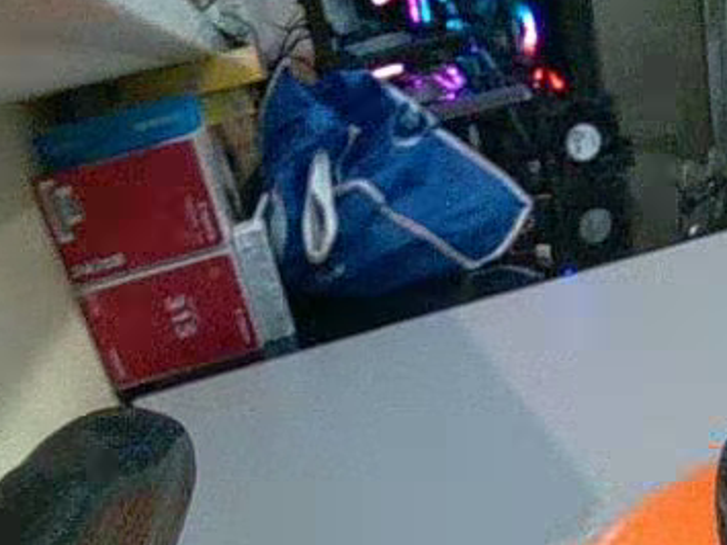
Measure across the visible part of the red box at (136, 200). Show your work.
Real size: about 10.3 cm
Endpoints: (124, 157), (156, 265)
Size in the image = sqrt((156 - 124)^2 + (265 - 157)^2) = 113 px
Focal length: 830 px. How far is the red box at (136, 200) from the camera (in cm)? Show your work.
Depth = focal length * real size / size in the image = 830 * 10.3 / 113 = 75.7 cm
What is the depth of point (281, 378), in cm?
72.7
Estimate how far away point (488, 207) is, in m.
0.90
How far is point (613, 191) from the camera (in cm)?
111.9
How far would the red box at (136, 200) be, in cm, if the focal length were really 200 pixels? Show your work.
Depth = focal length * real size / size in the image = 200 * 10.3 / 113 = 18.2 cm
